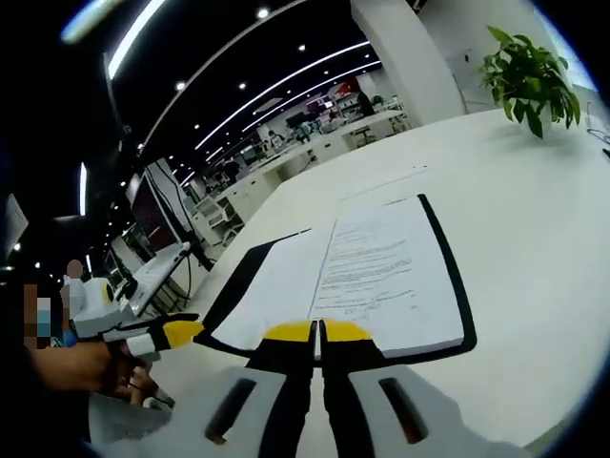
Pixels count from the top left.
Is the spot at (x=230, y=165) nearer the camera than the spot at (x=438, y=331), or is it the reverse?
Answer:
the spot at (x=438, y=331)
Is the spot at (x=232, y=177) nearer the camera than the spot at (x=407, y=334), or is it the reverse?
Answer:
the spot at (x=407, y=334)
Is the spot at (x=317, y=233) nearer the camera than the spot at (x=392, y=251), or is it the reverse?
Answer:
the spot at (x=392, y=251)
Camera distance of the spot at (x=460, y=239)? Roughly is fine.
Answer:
228 mm
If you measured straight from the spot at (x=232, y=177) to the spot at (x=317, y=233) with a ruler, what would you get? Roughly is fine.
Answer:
4720 mm
